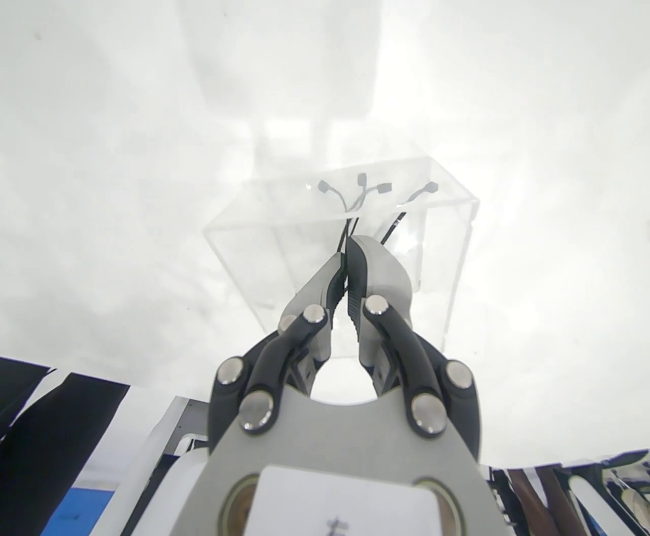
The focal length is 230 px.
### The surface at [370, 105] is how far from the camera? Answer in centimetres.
9.1 cm.

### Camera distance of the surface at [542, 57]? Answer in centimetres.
8.1 cm.

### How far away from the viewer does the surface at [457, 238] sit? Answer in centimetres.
12.8 cm.

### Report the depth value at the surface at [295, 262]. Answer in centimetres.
14.1 cm.

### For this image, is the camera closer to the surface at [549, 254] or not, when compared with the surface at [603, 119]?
No.

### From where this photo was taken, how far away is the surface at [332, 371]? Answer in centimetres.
22.8 cm.

